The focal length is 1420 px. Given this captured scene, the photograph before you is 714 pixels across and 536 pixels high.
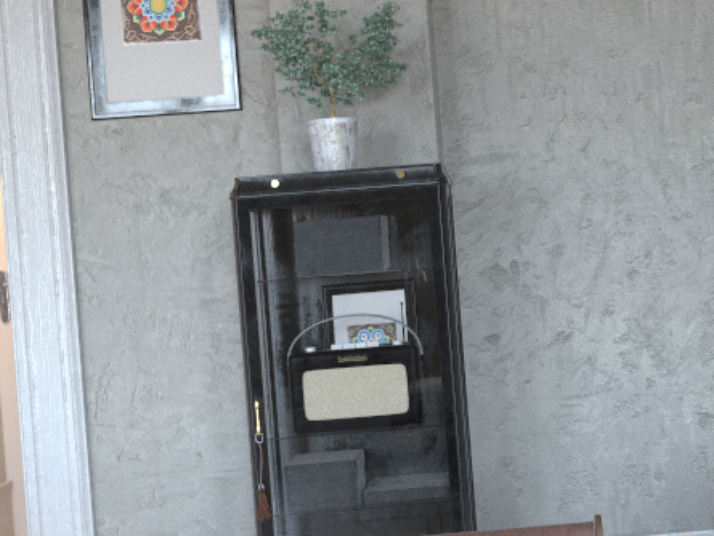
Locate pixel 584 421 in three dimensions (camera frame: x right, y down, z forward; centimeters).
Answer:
(71, 48, 440)

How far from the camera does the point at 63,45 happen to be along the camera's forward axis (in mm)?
4547

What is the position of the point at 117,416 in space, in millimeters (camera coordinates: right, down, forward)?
(-721, 453, 4569)

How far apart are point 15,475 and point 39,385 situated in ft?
7.31

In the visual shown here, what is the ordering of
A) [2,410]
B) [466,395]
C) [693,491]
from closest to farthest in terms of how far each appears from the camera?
[466,395] → [693,491] → [2,410]

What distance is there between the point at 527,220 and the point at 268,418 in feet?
3.49

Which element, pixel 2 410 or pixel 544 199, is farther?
pixel 2 410

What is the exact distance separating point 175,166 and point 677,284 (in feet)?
5.24

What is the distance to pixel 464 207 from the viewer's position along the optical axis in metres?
4.42

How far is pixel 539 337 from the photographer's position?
4.41 meters

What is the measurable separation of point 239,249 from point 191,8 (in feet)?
3.25

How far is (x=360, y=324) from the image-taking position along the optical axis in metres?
3.85

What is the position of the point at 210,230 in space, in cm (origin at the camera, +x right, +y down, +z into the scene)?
(-44, -12, 452)

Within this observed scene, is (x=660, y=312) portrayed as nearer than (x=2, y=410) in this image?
Yes

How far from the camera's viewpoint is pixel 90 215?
4.56m

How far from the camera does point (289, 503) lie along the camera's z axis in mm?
3885

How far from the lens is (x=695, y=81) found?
14.2ft

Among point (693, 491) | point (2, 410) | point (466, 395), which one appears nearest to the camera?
point (466, 395)

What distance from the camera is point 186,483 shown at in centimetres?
455

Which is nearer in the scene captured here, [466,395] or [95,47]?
[466,395]

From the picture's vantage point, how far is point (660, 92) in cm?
434

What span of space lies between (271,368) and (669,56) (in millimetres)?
1570

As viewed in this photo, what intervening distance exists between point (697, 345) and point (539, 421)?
545 millimetres
